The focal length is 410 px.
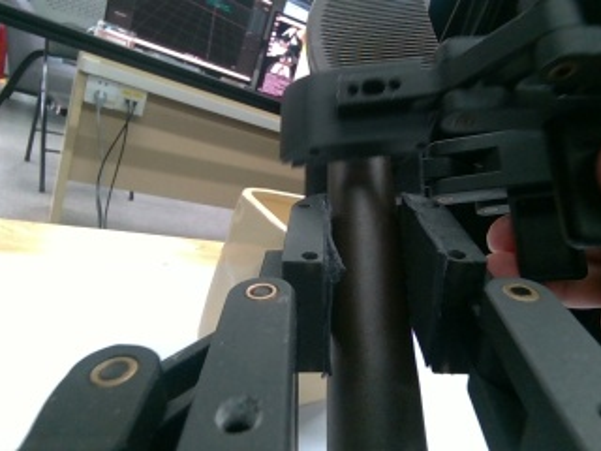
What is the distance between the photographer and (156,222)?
2119 millimetres

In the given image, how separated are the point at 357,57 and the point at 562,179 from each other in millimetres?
74

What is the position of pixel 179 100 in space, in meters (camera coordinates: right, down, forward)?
(-0.404, -0.419, 1.389)

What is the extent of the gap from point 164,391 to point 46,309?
244mm

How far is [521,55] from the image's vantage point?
80mm

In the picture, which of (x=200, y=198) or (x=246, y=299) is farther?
(x=200, y=198)

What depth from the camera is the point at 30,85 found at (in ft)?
10.416

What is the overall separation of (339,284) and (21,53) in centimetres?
379.0

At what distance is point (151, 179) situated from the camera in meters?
1.470

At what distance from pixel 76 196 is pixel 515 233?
2199 millimetres

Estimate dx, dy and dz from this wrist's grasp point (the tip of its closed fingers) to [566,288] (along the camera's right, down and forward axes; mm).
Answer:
(70, 18, 16)

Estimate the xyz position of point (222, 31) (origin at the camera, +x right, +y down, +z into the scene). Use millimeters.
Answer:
(-444, -1116, 2361)

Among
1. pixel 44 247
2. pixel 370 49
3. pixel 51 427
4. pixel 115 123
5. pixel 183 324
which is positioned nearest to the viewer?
pixel 51 427

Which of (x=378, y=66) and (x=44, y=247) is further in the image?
(x=44, y=247)

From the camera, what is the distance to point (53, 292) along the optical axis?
280 mm

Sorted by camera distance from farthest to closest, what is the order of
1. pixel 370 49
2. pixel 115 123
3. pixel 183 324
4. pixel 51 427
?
pixel 115 123
pixel 183 324
pixel 370 49
pixel 51 427

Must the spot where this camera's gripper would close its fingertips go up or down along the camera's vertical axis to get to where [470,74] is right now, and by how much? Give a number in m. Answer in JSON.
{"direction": "up", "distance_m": 0.031}

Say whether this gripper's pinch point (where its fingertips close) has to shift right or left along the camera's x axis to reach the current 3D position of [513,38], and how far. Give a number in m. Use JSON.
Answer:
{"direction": "right", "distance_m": 0.027}

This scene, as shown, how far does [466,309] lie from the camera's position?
0.254 ft

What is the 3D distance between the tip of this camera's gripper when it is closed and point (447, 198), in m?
0.046

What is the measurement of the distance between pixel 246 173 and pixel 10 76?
261.1 centimetres

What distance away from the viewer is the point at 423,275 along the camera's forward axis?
84mm

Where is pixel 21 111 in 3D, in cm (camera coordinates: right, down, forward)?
(-207.7, -84.9, 314.4)

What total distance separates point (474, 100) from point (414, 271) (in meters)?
0.037

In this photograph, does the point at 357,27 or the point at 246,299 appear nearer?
the point at 246,299

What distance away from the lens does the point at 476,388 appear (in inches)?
3.01

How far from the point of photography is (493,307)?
6.6 centimetres
